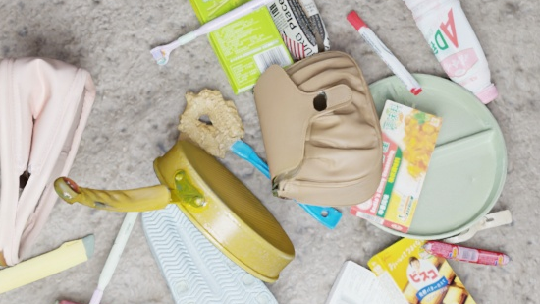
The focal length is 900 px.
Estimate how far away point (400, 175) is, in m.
1.124
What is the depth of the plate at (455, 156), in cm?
117.5
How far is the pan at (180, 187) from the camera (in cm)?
96.9
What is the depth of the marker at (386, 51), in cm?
120.4
